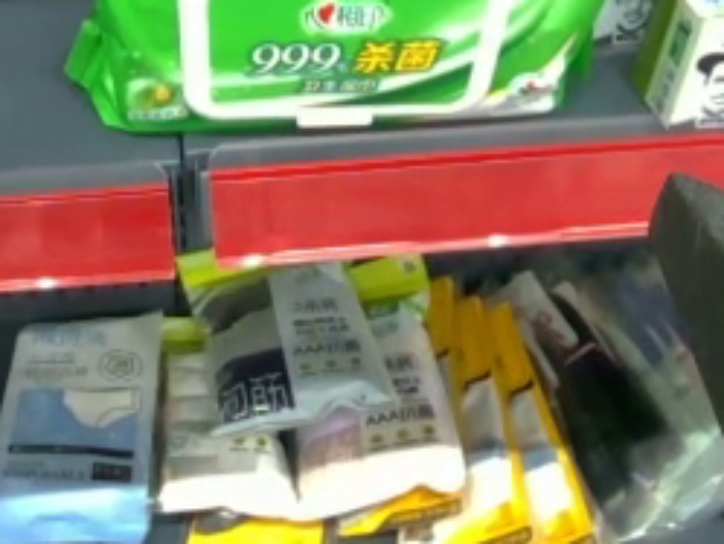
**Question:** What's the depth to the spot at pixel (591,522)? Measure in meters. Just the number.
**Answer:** 0.659

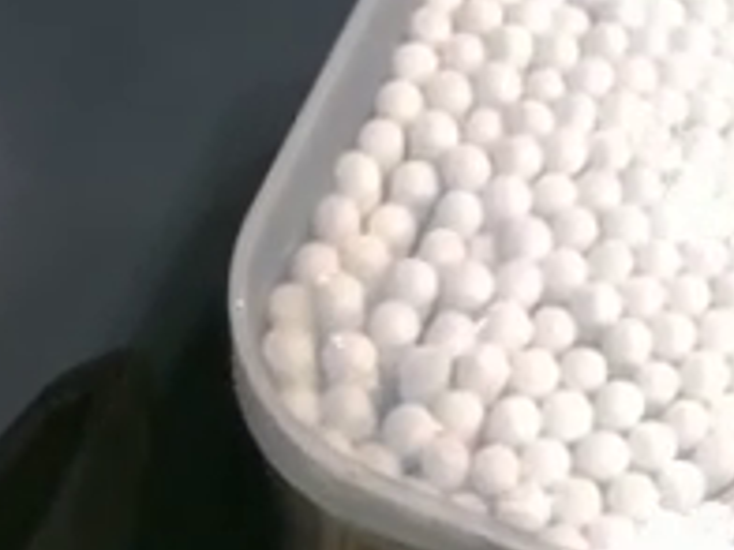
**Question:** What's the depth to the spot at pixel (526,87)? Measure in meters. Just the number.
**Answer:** 0.141

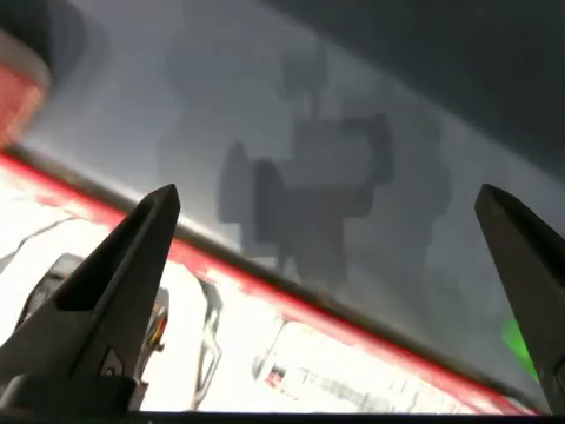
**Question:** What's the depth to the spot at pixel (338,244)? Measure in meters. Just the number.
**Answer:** 0.233

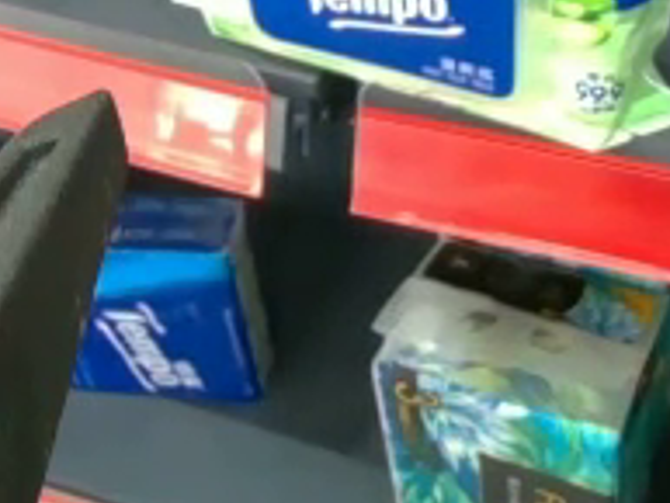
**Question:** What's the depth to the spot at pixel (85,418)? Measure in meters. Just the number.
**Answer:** 0.906

